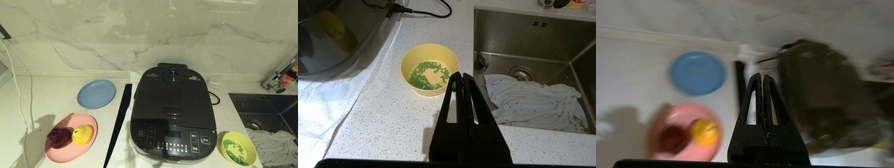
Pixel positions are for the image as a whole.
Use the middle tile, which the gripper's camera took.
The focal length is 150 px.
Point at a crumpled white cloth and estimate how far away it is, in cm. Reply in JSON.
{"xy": [533, 102], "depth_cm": 51.1}
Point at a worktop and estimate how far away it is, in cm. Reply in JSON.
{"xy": [395, 121], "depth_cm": 27.8}
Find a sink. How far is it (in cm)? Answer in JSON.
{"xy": [526, 47], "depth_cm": 57.1}
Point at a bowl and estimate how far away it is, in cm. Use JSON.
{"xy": [430, 69], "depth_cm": 32.8}
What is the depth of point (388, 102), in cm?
29.8
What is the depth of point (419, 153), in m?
0.253
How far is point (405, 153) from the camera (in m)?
0.251
